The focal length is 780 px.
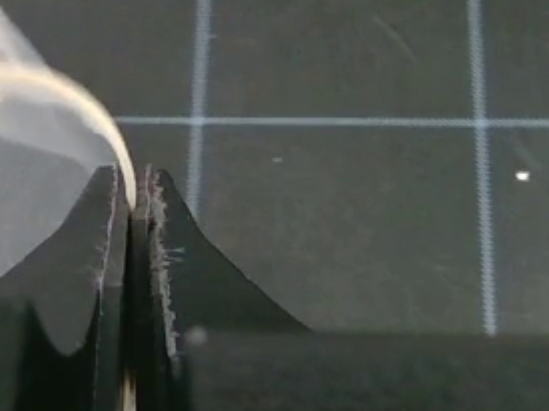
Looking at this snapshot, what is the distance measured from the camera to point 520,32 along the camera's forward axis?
300mm

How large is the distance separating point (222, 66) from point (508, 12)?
4.28 inches

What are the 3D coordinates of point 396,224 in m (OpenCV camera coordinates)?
(0.042, 0.006, 0.290)

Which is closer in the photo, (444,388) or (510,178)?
(444,388)

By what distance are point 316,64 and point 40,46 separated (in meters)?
0.114

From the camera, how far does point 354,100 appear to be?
300 millimetres

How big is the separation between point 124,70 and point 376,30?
0.100m

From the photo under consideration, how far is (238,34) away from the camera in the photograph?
30.8 centimetres

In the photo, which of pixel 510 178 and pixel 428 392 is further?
pixel 510 178

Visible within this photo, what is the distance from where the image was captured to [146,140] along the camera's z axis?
303 millimetres

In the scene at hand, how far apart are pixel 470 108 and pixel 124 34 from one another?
136mm

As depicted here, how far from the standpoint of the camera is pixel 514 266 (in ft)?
0.934

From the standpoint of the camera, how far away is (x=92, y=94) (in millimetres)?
308

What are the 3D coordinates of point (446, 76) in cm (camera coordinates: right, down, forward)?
(6.3, -4.8, 29.9)

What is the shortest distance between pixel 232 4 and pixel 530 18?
0.366 ft

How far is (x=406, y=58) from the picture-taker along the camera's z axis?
302 millimetres

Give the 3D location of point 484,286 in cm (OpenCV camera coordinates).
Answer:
(6.9, 2.6, 28.4)

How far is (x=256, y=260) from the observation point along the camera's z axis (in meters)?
0.291

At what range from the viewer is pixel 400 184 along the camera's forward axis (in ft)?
0.960

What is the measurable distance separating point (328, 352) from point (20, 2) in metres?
0.313
